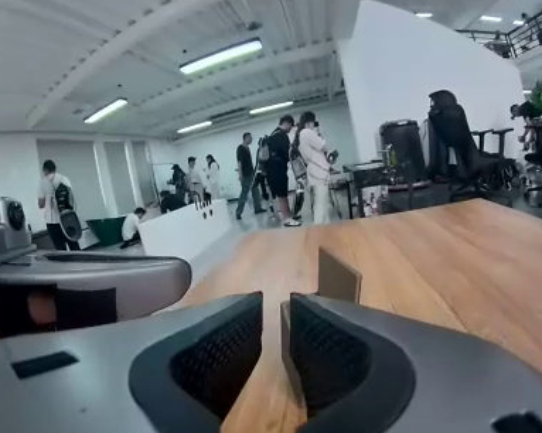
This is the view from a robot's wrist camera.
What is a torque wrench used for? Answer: A torque wrench is used to tighten a bolt or nut to a specific torque.
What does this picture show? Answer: A gripper's two dark-padded jaws reach over a wooden table beside a small brown flat piece, with several people standing in a bright white room behind.
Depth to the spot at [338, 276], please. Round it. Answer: About 22 centimeters.
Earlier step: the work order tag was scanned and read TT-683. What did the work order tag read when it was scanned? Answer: The work order tag read TT-683.
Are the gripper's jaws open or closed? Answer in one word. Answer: Open
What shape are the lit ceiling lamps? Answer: Long and narrow
